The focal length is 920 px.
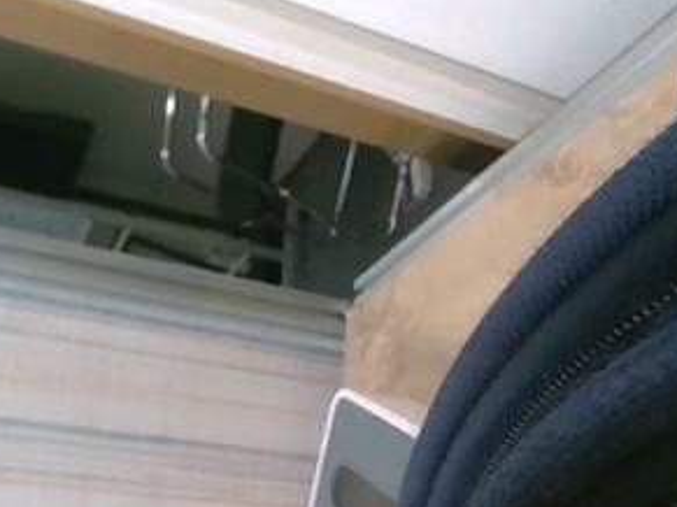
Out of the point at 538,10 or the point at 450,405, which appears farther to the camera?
the point at 538,10

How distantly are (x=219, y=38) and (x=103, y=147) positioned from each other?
2.712m

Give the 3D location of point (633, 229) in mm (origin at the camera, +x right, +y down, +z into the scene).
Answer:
(22, -2, 67)

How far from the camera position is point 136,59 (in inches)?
25.66

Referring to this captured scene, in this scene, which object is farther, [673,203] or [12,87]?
[12,87]

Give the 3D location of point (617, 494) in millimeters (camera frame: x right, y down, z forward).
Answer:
(21, 19, 67)

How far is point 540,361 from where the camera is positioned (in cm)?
7.2

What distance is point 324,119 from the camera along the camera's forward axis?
706 mm

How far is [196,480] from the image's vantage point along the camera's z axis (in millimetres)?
762

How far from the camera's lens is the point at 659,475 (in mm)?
66

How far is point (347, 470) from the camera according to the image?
1.969ft

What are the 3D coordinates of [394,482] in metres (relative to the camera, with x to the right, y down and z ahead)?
(0.033, 0.135, 0.531)

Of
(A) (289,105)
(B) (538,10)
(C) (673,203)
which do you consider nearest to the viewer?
(C) (673,203)

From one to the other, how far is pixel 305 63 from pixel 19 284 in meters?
0.299

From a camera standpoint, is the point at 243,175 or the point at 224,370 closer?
the point at 224,370

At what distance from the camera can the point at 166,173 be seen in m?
3.335

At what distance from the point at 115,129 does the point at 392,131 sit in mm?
2604

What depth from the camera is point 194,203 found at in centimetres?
343.4

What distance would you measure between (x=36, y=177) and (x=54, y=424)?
2554mm

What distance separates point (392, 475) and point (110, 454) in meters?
0.299

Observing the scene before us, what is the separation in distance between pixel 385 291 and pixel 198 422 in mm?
193

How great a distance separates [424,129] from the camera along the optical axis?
2.342ft

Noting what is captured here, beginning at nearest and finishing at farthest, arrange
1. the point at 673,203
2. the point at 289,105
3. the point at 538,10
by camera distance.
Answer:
the point at 673,203
the point at 538,10
the point at 289,105
